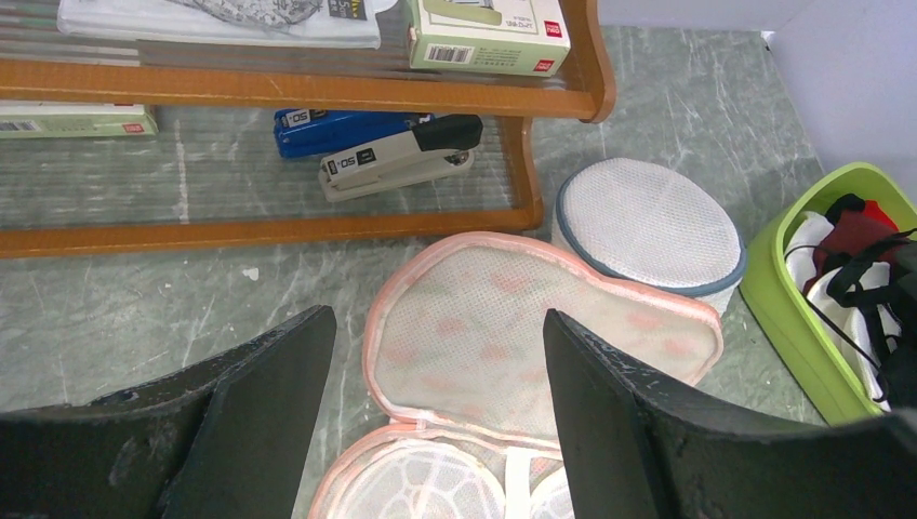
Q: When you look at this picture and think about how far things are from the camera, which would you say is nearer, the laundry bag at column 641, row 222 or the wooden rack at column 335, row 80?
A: wooden rack
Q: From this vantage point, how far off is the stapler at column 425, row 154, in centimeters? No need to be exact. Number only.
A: 41
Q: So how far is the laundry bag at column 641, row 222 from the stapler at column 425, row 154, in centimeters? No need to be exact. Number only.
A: 20
